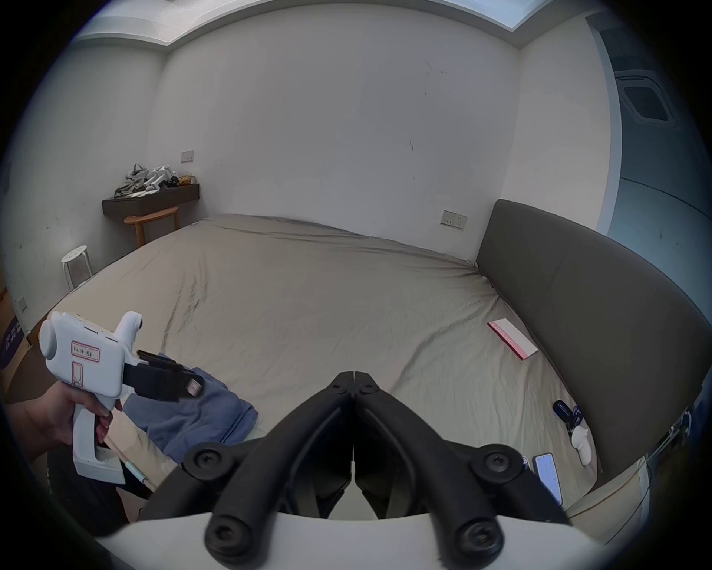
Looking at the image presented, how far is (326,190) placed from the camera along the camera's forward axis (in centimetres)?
130.2

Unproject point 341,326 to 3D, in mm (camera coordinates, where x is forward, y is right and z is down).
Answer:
(590, -41, 117)

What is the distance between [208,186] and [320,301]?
1.55 meters

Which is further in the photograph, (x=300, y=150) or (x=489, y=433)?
(x=300, y=150)

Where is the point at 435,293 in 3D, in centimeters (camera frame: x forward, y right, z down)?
(86.4, 33.9, 3.4)

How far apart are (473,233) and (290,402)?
1.47 meters

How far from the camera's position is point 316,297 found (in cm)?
69.1

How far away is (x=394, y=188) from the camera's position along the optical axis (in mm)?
1250

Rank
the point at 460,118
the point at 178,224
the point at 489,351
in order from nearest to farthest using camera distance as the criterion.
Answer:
1. the point at 489,351
2. the point at 460,118
3. the point at 178,224

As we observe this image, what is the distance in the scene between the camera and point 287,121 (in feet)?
3.56

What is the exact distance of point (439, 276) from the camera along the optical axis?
1036 mm

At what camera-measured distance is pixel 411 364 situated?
50.4cm

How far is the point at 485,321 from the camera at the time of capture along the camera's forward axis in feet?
2.41

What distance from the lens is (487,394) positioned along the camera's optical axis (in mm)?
434

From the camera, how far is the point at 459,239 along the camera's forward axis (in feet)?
4.42

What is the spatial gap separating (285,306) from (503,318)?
0.88m

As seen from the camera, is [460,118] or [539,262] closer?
[539,262]

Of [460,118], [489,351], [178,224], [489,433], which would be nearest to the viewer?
[489,433]

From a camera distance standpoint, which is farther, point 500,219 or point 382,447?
point 500,219

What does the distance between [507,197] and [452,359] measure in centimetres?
118.7

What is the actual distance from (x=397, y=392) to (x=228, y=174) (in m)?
1.75

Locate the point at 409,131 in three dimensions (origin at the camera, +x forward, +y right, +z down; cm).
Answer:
(105.8, 33.5, -95.7)

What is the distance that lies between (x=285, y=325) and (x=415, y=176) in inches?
46.31
